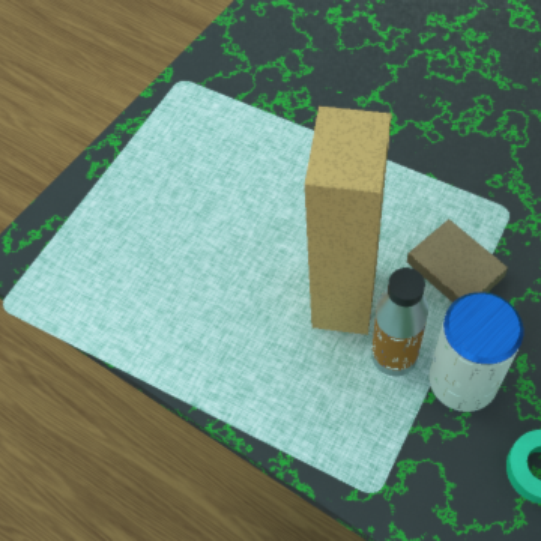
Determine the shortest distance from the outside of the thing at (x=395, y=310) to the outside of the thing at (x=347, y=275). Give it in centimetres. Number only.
1.0
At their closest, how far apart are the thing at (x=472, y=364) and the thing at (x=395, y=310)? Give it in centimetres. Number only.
1.4
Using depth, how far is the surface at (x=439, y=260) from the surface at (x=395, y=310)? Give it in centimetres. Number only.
15.9
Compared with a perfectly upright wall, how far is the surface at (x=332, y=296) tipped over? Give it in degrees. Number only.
0
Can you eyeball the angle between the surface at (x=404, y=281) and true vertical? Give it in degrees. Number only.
90
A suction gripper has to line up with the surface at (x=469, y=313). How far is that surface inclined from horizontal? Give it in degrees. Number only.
0
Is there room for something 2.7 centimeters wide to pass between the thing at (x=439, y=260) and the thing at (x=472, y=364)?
yes
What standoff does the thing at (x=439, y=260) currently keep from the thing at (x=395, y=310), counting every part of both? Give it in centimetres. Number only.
6.0
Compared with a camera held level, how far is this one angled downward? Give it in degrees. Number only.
60
